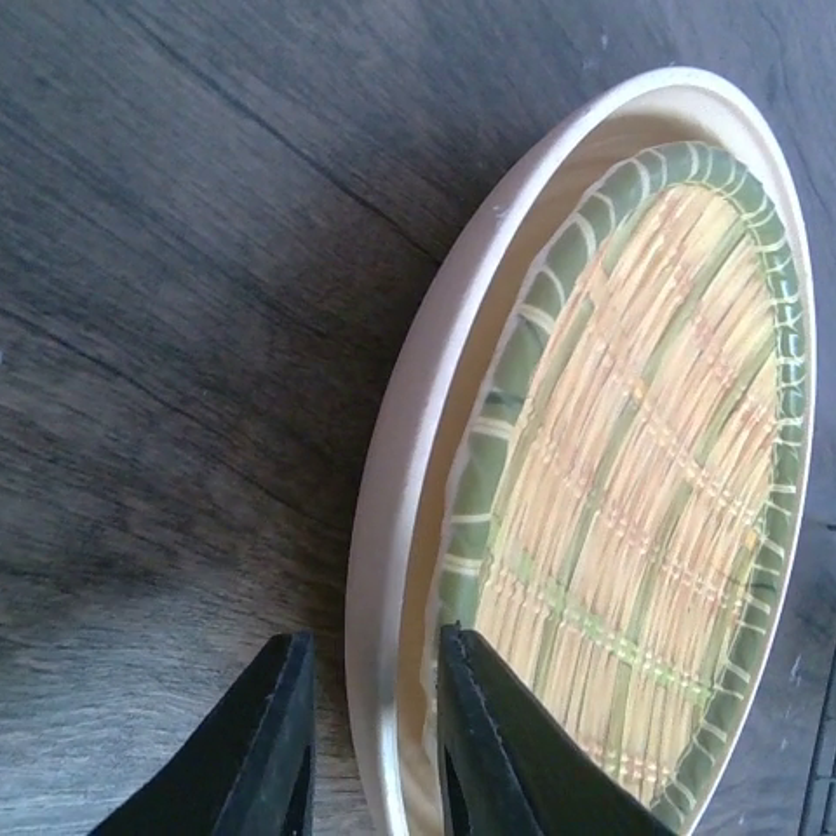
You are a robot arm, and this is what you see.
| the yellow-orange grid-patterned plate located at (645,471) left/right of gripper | right |
